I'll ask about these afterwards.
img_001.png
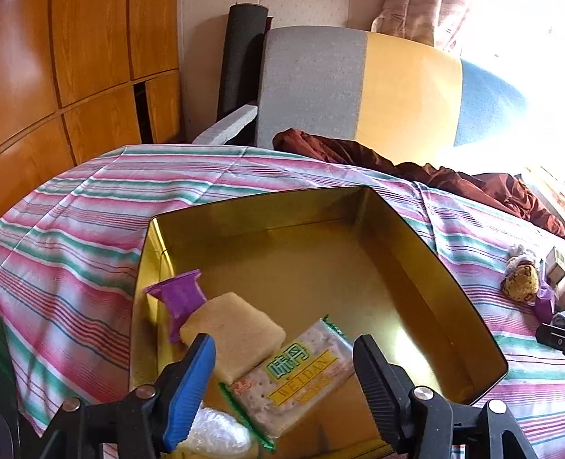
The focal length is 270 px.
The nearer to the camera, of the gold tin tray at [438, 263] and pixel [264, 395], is pixel [264, 395].
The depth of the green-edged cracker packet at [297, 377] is 17 centimeters.
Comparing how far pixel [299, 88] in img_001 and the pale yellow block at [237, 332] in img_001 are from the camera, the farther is pixel [299, 88] in img_001.
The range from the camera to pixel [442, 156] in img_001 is 88 centimeters.
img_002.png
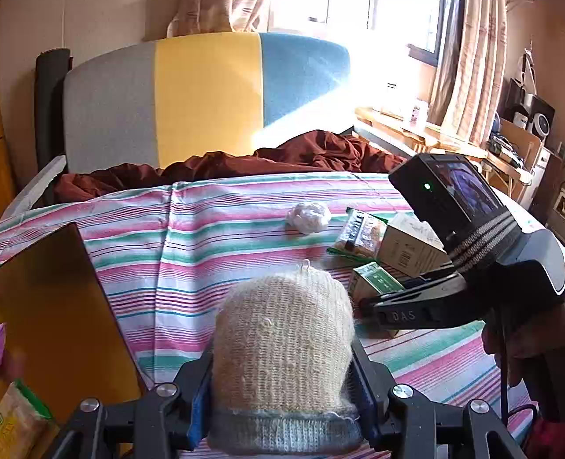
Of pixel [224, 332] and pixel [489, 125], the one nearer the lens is pixel [224, 332].
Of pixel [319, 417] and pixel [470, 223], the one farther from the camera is pixel [470, 223].
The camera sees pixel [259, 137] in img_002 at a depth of 95 centimeters.
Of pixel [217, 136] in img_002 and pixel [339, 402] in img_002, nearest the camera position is pixel [339, 402] in img_002.
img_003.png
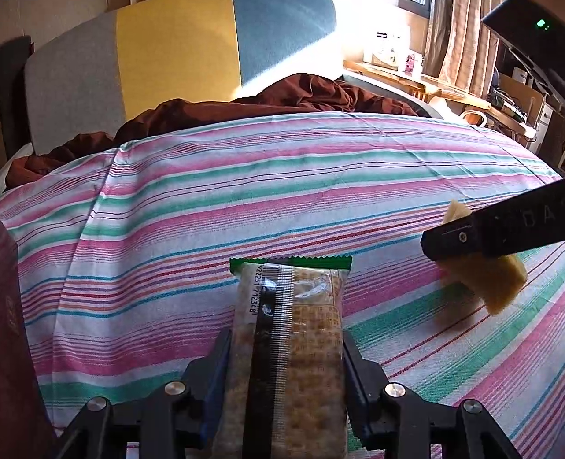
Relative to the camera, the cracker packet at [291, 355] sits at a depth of 9 centimeters.
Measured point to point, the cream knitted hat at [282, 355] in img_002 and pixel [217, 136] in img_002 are 92 centimeters apart.
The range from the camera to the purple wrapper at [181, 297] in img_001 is 22 centimeters.
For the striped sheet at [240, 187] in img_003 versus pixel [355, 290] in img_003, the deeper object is the striped sheet at [240, 187] in img_003.
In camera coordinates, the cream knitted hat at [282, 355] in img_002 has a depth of 8 centimeters.
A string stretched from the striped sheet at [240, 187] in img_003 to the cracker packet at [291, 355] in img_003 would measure 16 centimeters.
